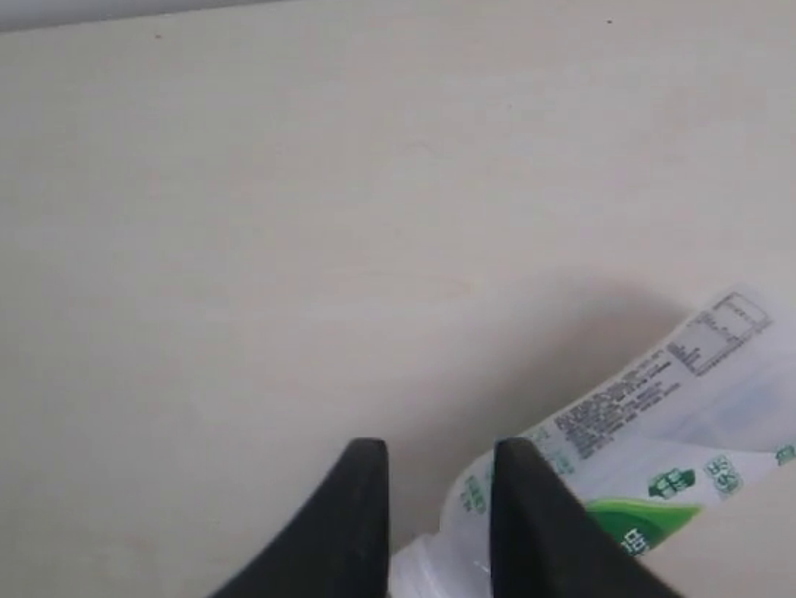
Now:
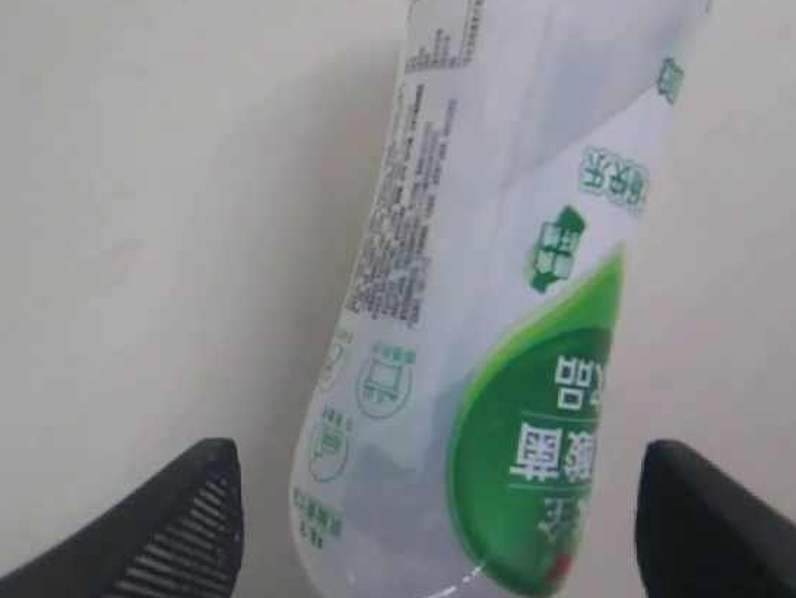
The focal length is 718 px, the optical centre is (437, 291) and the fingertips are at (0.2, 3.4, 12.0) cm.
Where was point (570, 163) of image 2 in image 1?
[707, 454]
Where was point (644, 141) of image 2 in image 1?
[751, 471]
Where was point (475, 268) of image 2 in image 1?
[629, 460]
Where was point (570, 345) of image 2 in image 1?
[643, 527]
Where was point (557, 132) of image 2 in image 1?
[708, 435]
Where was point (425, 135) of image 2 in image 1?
[654, 385]
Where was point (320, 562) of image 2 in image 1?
[458, 515]
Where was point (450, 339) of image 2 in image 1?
[593, 479]
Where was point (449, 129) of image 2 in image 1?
[667, 393]
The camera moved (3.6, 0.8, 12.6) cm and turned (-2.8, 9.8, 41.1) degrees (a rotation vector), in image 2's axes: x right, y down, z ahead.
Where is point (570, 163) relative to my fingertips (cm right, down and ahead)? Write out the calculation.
In image 1: (707, 454)
Lens distortion: small
With the camera's turn undone = (707, 454) rotated by (2.8, -9.8, -41.1) degrees = (608, 249)
Shift in y = 249 - 163 = 86 px
Pixels from centre = 249 - 291 = -42 px
Depth = (focal length * move down - pixels from centre * move ahead) / shift = (718 * 0.8 - (-42) * 12.6) / 86 = (574.4 - (-529.2)) / 86 = 1103.6 / 86 = 12.8 cm
Right of the camera = (x - centre x) * depth / focal length = (570 - 437) * 12.8 / 718 = 2.4 cm
Down from the camera = (y - centre y) * depth / focal length = (163 - 291) * 12.8 / 718 = -2.3 cm
Offset = (right, down, depth) - fingertips = (2.4, -2.3, 12.8) - (0.2, 3.4, 12.0) = (2.2, -5.7, 0.8) cm
Is that point where the fingertips would close? no
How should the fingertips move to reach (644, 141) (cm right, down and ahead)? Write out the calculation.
In image 1: (751, 471)
Lens distortion: small
With the camera's turn undone = (751, 471) rotated by (2.8, -9.8, -41.1) degrees = (647, 234)
Shift in y = 234 - 141 = 93 px
Pixels from centre = 234 - 291 = -57 px
Depth = (focal length * move down - pixels from centre * move ahead) / shift = (718 * 0.8 - (-57) * 12.6) / 93 = (574.4 - (-718.2)) / 93 = 1292.6 / 93 = 13.9 cm
Right of the camera = (x - centre x) * depth / focal length = (644 - 437) * 13.9 / 718 = 4.0 cm
Down from the camera = (y - centre y) * depth / focal length = (141 - 291) * 13.9 / 718 = -2.9 cm
Offset = (right, down, depth) - fingertips = (4.0, -2.9, 13.9) - (0.2, 3.4, 12.0) = (3.8, -6.3, 1.9) cm
Is that point where the fingertips would close? no
